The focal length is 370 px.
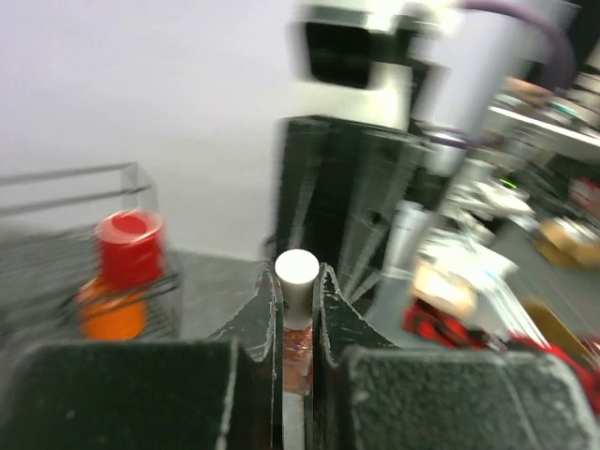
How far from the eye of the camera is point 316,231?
0.695 ft

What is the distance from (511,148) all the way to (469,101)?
299 millimetres

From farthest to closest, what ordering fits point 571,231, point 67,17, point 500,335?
point 571,231 > point 500,335 > point 67,17

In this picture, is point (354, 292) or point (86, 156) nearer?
point (354, 292)

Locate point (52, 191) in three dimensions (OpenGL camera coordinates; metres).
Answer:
(-0.542, 0.074, -0.780)

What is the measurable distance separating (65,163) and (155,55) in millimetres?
304

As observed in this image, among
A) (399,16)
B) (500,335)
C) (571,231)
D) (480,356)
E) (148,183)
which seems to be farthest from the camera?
(571,231)

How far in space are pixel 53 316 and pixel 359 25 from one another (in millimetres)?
677

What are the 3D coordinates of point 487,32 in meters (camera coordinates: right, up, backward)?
(0.322, 0.345, -0.646)

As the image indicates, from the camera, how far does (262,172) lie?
2.575ft

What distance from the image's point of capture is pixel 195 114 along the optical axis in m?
0.706

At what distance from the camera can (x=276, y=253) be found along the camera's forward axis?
17.7cm

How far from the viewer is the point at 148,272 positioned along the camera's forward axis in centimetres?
51.5

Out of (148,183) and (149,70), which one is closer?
(149,70)

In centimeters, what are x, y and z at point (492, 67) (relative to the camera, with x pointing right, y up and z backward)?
(35.0, 29.7, -68.2)

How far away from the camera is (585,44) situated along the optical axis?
80.5 centimetres

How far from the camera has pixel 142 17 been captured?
0.608 m

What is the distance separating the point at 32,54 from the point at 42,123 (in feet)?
0.406

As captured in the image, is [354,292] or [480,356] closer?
[480,356]

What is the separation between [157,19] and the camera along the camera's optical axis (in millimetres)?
610

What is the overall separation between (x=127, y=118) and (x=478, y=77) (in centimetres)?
67.6

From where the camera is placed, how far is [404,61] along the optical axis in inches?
7.08

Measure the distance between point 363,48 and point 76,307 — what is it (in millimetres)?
632
